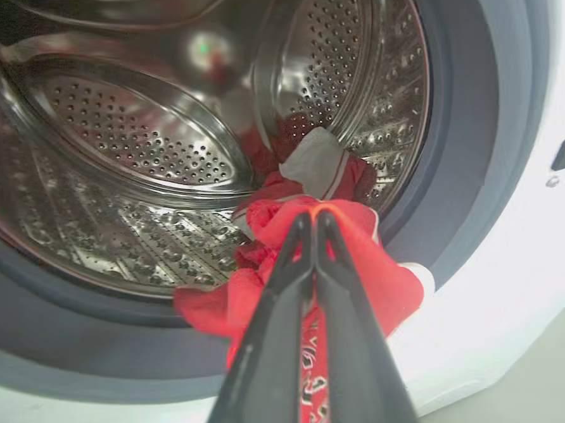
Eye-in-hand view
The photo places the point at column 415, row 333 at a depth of 27.1 centimeters.
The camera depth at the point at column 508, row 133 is 15.0 centimeters.
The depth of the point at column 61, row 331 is 20.8 centimeters.
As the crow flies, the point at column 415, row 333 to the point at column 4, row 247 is 30.8 centimeters.
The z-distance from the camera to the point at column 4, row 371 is 18.8 centimeters.
